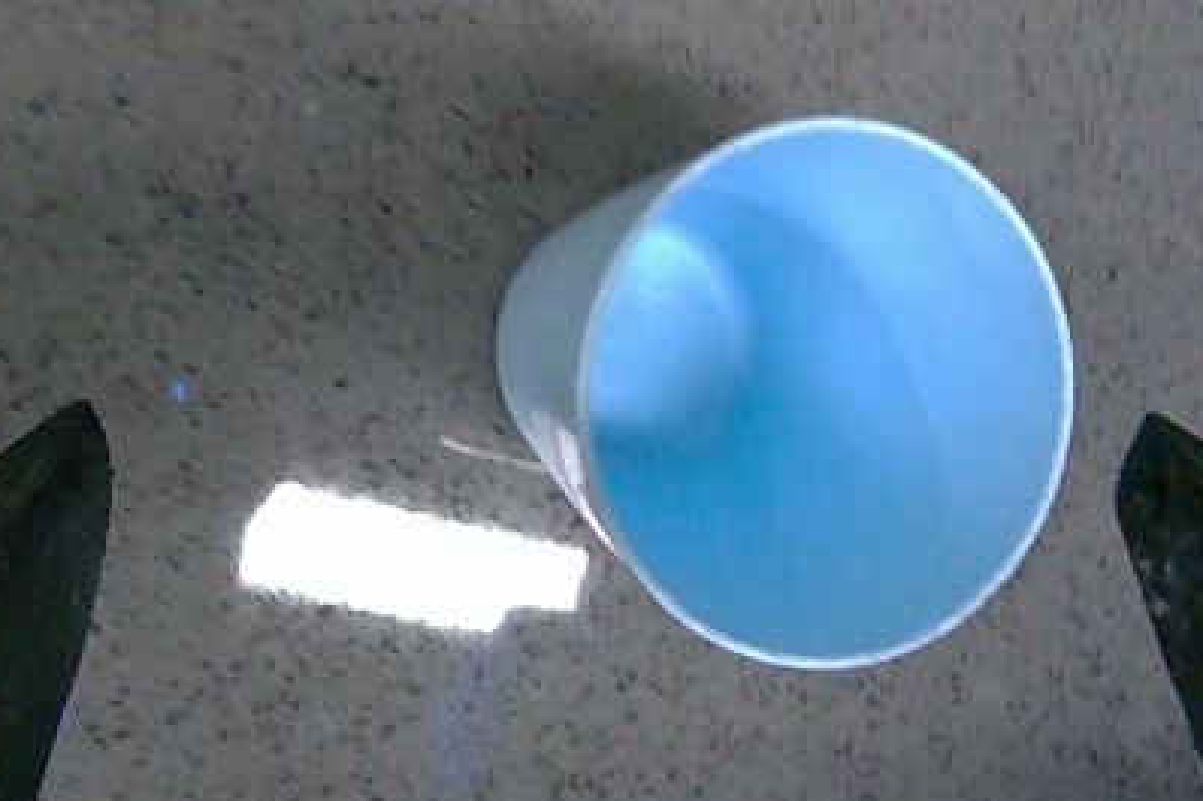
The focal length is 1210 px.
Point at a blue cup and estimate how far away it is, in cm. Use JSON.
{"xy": [784, 361], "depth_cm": 23.9}
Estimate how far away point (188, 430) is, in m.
0.226
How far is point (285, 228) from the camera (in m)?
0.231
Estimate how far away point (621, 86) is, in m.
0.250
